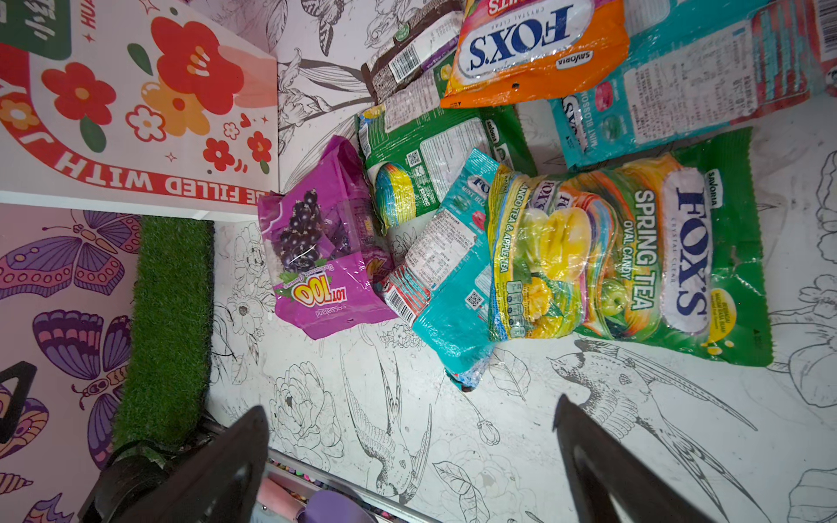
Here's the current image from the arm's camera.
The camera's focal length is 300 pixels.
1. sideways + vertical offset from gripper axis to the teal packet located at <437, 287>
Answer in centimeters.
right by 2.6 / down by 5.2
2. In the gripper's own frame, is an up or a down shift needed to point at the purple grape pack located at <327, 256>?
down
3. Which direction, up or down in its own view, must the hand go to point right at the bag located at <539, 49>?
up
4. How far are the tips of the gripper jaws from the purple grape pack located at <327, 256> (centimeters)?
21.1
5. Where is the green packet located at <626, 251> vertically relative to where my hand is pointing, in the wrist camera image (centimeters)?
up by 0.3
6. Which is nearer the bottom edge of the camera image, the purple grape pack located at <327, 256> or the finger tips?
the finger tips
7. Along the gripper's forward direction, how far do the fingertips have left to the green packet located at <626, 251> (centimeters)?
10.8
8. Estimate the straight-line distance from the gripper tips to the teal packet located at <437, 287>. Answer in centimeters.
16.6
